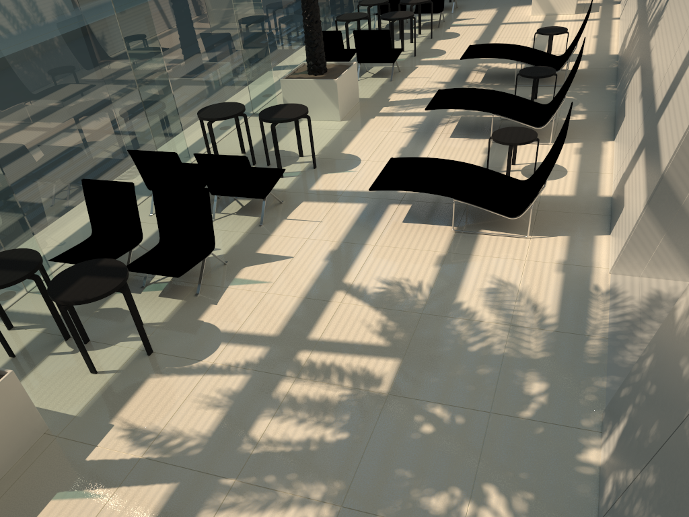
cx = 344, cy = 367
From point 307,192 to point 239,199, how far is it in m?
0.91

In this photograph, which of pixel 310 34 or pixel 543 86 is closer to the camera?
pixel 310 34

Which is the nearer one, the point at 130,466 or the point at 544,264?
the point at 130,466

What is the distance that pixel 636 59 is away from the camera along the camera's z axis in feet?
28.5

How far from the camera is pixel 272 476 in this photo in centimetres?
425

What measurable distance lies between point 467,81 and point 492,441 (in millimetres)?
8682

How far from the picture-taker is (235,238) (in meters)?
7.01

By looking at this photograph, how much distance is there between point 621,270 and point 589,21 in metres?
10.5

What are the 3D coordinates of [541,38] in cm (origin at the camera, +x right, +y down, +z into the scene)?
(421, -702, 1250)

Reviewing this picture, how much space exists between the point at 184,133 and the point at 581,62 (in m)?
7.74

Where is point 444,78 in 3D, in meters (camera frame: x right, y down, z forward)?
(1.87, -5.42, 10.99)

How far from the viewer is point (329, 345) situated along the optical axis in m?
5.33

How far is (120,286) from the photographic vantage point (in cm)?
498

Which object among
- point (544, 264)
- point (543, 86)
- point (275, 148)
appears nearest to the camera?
point (544, 264)

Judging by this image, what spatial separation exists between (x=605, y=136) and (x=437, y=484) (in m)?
6.60

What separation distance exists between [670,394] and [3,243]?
6.21 meters

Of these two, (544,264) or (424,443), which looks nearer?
(424,443)

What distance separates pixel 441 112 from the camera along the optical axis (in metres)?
9.64

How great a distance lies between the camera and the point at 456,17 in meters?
14.6

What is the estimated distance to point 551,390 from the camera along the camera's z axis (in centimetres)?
465

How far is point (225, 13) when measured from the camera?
29.9ft

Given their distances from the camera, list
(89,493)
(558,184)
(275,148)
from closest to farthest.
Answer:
(89,493) → (558,184) → (275,148)

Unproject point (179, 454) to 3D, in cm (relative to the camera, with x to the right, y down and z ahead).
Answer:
(-126, 67, 449)
